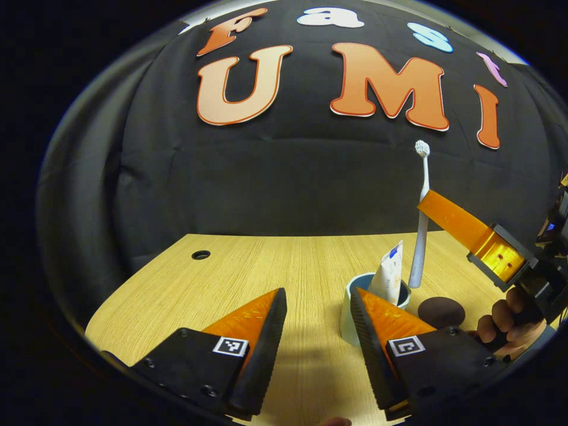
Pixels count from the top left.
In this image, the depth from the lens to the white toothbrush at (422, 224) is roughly 0.186 meters.
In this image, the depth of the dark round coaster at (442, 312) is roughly 0.189 meters.
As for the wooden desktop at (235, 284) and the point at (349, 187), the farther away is the point at (349, 187).
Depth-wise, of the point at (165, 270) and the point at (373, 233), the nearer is the point at (165, 270).
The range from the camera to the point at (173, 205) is 0.593 meters.
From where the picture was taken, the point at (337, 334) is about 0.209 meters away.
